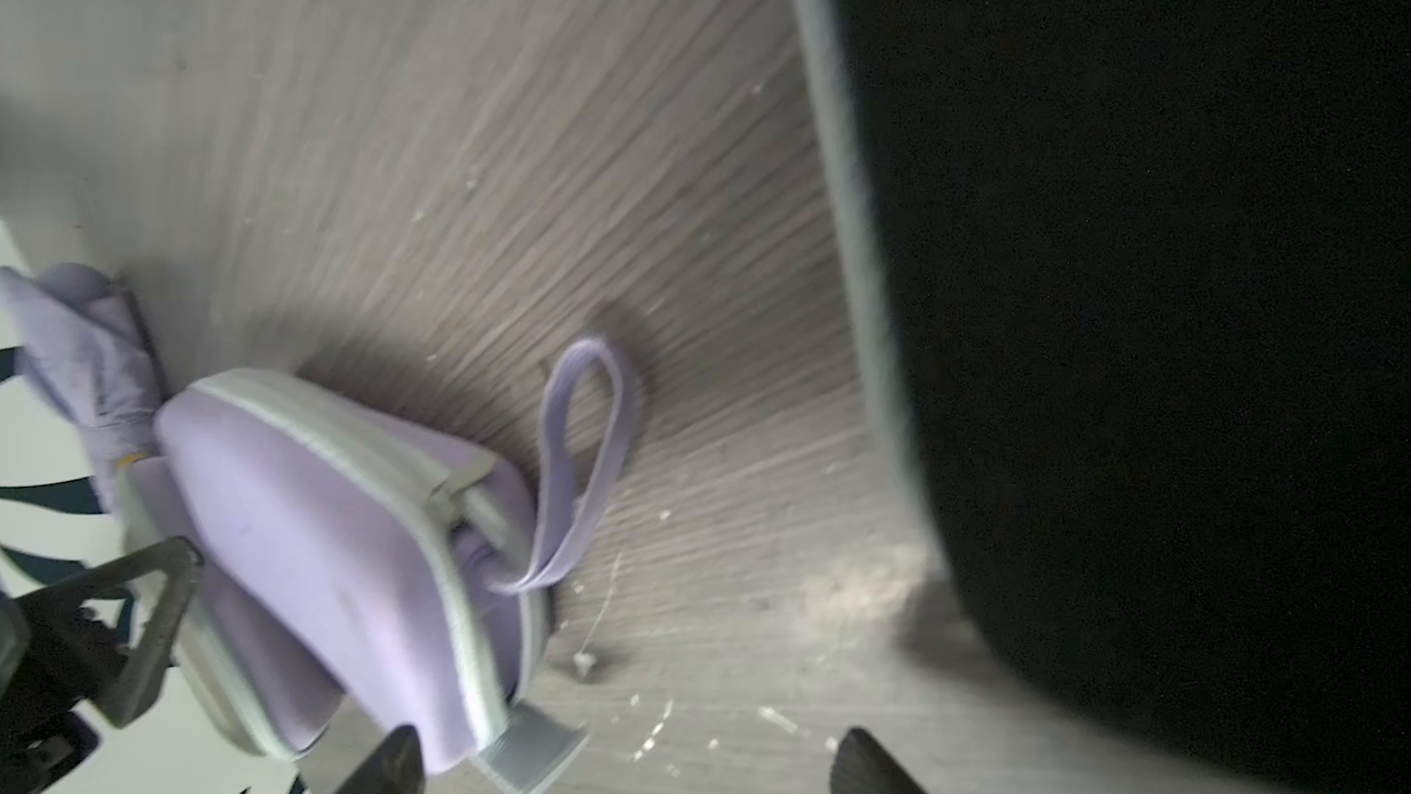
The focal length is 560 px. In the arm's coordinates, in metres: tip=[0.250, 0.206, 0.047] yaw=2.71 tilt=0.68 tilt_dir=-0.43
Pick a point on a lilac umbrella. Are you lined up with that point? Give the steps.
Lilac umbrella: at (74, 344)
Spot straight below the gripper: (761, 622)
Gap right in the picture ≈ -0.428 m
Gap up in the picture ≈ -0.018 m, after correcting for the viewing angle (in raw pixels, the point is above the landing spot)
Picture right, in the arm's axes = (cos(yaw), sin(yaw)) = (cos(2.71), sin(2.71)) = (-0.908, 0.418)
Picture up, in the arm's axes = (-sin(yaw), cos(yaw)) = (-0.418, -0.908)
Move = gap right × picture right + gap up × picture up = -0.428 × (-0.908, 0.418) + (-0.018) × (-0.418, -0.908) = (0.396, -0.163) m
New position = tip + move = (0.250, 0.206) + (0.396, -0.163) = (0.646, 0.043) m
Length of the move = √(0.396² + (-0.163)²) = 0.428 m
Lined up (within 0.02 m)? 0.428 ≥ 0.02, so no
